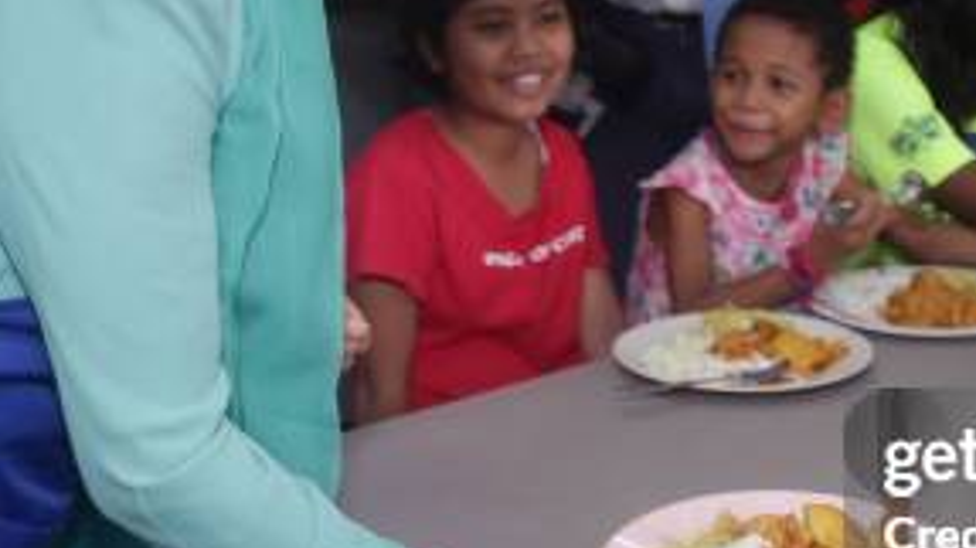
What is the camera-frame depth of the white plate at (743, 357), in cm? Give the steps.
Opposite edges: (611, 351), (873, 351)
Actual size across the line of sight ≈ 24.3 cm
Size in the image = 873 - 611 = 262 px
Focal length ≈ 1970 px
Distance from the camera = focal length · actual size / size in the image = 1970 · 24.3 / 262 = 182.7 cm
